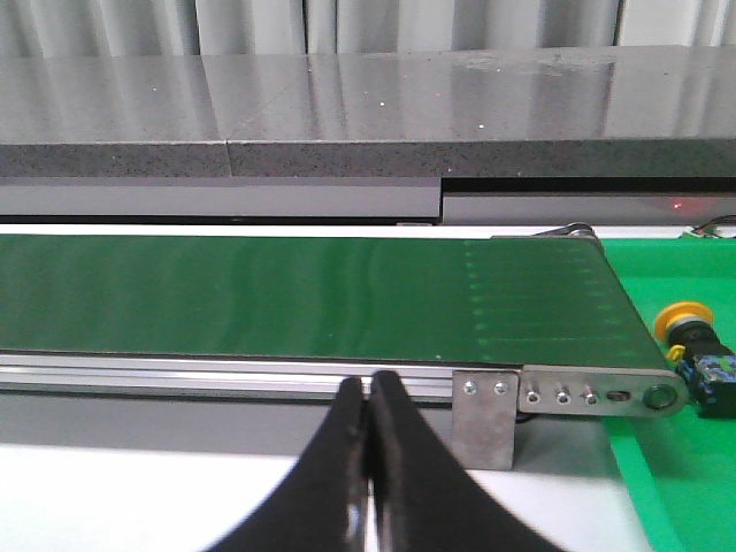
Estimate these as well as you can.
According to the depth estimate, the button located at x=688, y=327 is 38 centimeters from the camera.
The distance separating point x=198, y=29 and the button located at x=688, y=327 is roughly 112 centimeters.
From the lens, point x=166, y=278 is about 39 centimeters away.
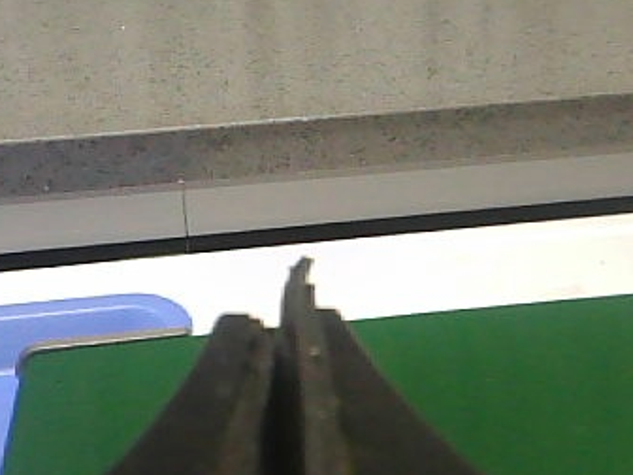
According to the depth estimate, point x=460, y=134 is 60 centimeters from the camera.
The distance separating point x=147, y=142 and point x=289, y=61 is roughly 14 centimeters.
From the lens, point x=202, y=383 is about 9 centimeters away.
